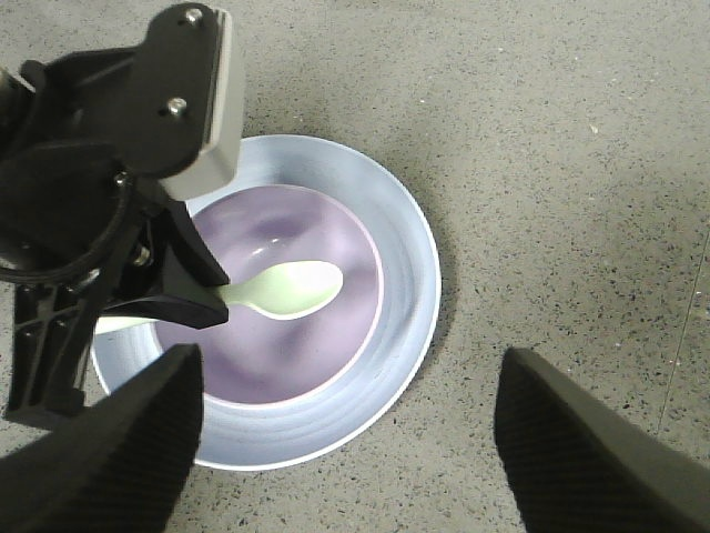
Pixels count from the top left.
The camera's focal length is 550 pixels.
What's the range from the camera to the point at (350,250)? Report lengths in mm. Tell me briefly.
The camera depth at the point at (350,250) is 337 mm.
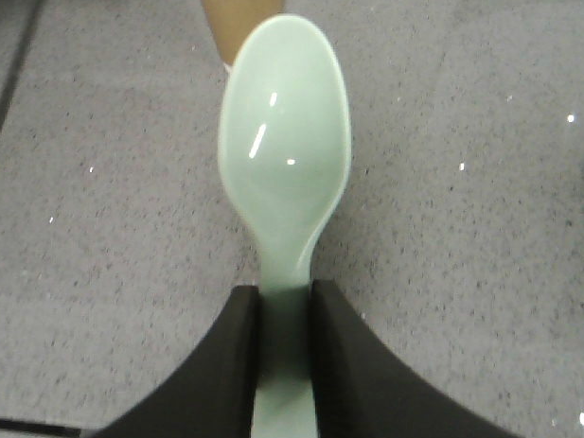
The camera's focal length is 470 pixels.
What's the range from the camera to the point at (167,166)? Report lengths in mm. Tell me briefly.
The camera depth at the point at (167,166) is 445 mm.
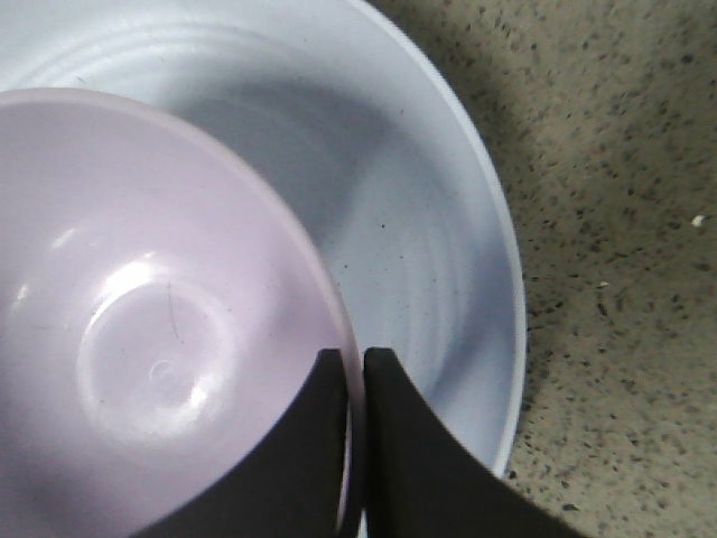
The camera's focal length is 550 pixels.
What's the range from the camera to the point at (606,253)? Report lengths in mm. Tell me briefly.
The camera depth at the point at (606,253) is 161 mm.
